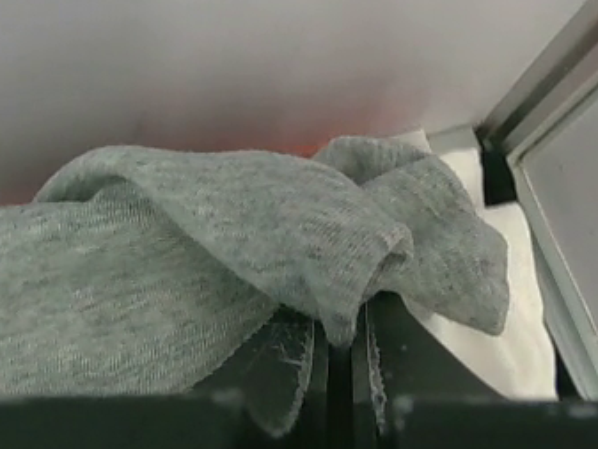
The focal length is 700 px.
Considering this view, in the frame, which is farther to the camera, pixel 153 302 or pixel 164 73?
pixel 164 73

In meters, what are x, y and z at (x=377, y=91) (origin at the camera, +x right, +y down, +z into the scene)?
(0.038, -0.065, 0.334)

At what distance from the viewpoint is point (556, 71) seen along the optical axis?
35.4 cm

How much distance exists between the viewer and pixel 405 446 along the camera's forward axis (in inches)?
1.36

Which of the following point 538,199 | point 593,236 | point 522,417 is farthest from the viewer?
point 538,199

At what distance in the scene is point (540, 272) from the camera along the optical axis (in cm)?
42.2

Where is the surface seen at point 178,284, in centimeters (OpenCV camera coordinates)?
(-2.6, 1.3, 15.8)

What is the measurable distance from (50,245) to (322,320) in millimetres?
79

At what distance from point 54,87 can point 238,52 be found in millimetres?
66

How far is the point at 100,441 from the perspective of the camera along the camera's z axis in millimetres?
35

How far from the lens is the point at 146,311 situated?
158 mm

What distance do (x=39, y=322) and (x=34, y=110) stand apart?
119 mm

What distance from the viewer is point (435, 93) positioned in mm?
361

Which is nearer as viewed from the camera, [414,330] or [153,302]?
[414,330]

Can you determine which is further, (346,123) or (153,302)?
(346,123)

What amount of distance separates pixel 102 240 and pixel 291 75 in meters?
0.153

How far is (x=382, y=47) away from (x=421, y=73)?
0.047 meters

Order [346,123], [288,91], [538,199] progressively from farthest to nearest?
[538,199] > [346,123] > [288,91]

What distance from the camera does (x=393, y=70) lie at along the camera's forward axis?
315 mm

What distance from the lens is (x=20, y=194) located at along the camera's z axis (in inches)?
12.37

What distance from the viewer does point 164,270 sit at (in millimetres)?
158

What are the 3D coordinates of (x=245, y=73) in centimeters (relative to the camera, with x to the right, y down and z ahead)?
(-2.1, -6.0, 27.5)

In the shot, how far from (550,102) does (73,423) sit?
1.217 ft
